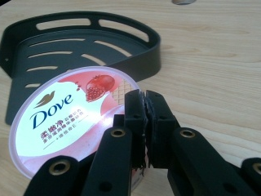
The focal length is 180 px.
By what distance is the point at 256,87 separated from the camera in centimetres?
20.3

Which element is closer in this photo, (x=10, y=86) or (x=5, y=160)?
(x=5, y=160)

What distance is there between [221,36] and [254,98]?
12.0 centimetres

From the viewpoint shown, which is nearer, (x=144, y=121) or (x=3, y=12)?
(x=144, y=121)

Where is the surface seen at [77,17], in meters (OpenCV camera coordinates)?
(-0.102, -0.154, 0.334)

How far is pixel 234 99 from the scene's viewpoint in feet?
0.65

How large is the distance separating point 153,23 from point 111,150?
31.3cm

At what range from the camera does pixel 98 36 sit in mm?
322

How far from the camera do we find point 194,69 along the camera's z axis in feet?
0.77

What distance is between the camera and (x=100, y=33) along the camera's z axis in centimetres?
32.8

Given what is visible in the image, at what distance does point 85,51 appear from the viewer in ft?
0.98

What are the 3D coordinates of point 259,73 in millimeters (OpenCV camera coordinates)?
(154, -30, 216)

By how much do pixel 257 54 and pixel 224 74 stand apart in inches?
2.30

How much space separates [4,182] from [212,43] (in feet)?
1.02

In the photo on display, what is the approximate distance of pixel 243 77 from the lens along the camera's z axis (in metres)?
0.21

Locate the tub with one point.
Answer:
(75, 118)

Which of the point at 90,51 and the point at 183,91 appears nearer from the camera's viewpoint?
the point at 183,91

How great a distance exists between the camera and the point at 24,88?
259 mm
